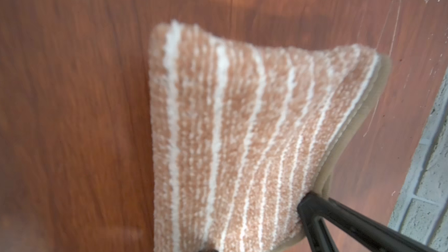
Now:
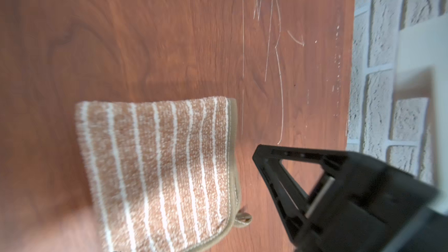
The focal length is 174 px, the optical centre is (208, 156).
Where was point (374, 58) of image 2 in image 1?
out of view
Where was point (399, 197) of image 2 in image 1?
on the gripper
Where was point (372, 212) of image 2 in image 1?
on the gripper
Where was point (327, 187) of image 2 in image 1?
moved
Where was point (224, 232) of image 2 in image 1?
[294, 239]
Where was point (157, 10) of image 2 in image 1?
out of view
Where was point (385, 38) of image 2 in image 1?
out of view
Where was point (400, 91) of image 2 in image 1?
out of view
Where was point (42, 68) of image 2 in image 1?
out of view
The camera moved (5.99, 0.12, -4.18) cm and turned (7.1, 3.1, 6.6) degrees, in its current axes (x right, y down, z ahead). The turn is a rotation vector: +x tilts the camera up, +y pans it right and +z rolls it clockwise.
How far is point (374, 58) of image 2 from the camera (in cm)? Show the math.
In image 1: out of view, so can't triangulate
Depth by eye ≈ 37.8 cm
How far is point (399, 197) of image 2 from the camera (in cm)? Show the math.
In image 1: it moves with the camera, so can't triangulate
Depth by eye ≈ 7.4 cm
